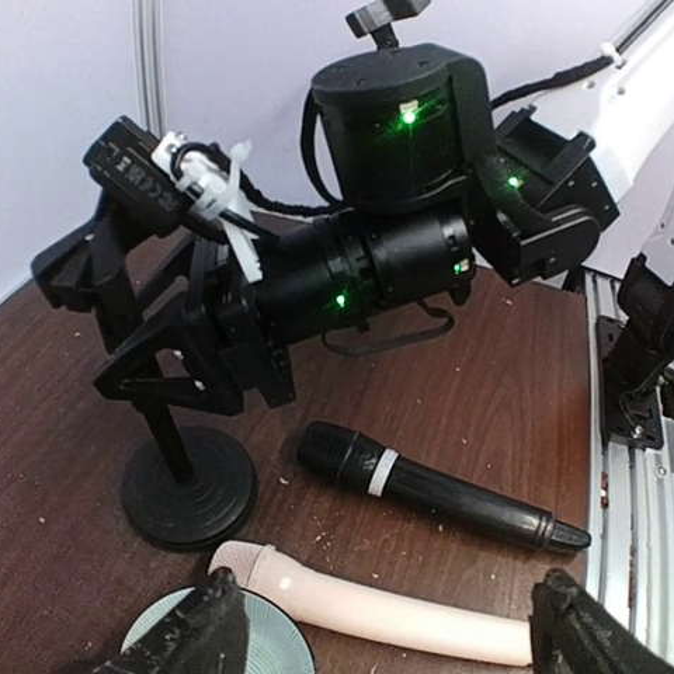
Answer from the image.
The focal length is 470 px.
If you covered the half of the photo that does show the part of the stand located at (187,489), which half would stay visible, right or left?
right

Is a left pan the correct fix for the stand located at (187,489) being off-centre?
yes

